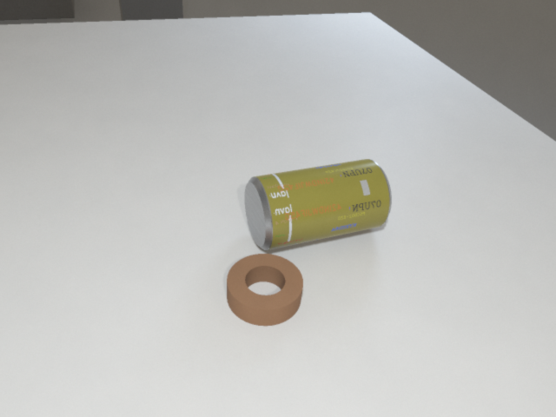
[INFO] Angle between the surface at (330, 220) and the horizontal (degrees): 80 deg
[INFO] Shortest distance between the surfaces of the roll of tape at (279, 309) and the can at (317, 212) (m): 0.008 m
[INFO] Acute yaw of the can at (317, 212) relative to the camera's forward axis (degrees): 66 deg
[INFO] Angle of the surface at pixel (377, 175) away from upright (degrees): 67 deg
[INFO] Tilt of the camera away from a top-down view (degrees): 52 deg
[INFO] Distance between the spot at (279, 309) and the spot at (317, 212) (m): 0.093 m
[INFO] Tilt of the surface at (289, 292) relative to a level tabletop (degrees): 0 deg
